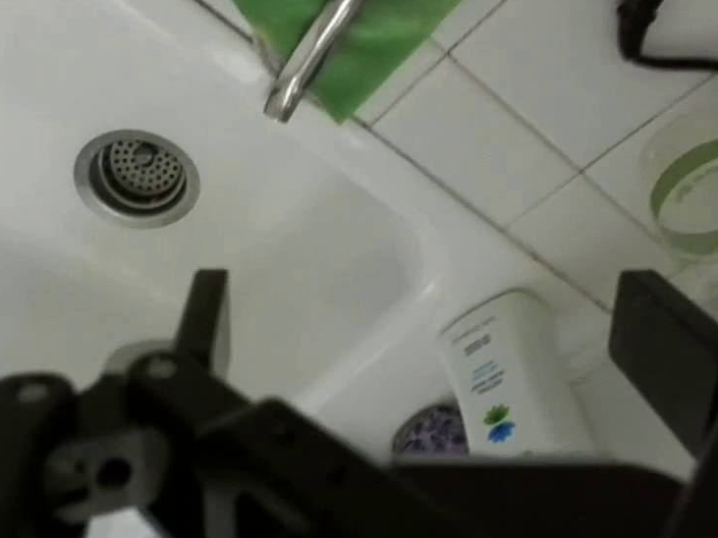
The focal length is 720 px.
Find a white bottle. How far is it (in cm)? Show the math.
Location: (498, 349)
Endpoints: (459, 401), (564, 366)
Size in the image = √((564 - 459)² + (401 - 366)²) = 111 px
Real size ≈ 6.6 cm
Distance = focal length · real size / size in the image = 720 · 6.6 / 111 = 42.8 cm
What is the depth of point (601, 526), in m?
0.09
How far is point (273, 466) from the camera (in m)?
0.09
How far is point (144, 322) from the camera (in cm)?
71.6
